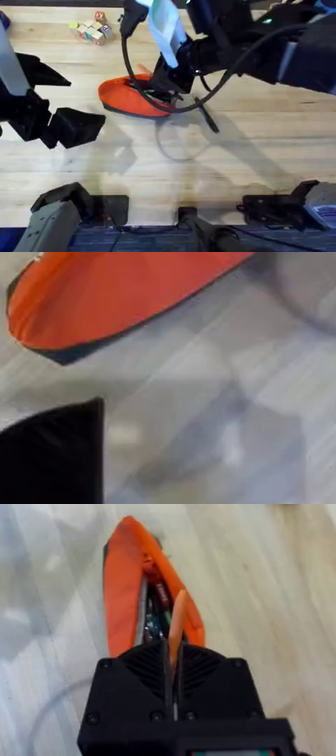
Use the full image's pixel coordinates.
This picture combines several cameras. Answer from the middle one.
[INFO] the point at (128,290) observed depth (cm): 36
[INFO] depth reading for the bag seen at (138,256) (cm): 34
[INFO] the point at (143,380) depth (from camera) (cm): 41
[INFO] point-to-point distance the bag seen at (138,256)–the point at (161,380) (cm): 11
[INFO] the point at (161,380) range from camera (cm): 41
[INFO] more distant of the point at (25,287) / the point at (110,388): point at (110,388)
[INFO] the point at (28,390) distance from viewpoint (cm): 40
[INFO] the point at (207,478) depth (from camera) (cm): 41
